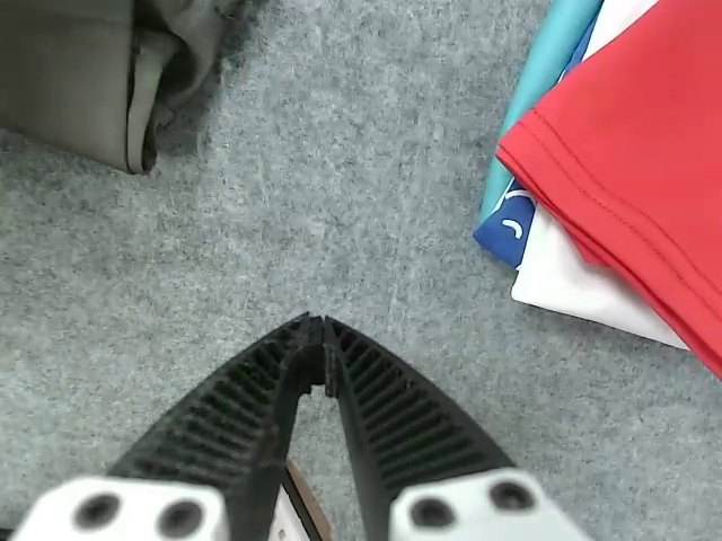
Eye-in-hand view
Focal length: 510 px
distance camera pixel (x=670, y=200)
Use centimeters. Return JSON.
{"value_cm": 19.3}
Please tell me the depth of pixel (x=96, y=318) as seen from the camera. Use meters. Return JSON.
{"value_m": 0.241}
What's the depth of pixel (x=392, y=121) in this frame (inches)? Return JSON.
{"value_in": 9.3}
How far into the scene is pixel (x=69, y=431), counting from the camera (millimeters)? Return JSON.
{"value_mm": 249}
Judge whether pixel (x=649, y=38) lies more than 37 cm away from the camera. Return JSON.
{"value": false}
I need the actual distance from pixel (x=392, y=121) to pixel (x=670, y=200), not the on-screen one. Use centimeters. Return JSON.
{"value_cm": 11.8}
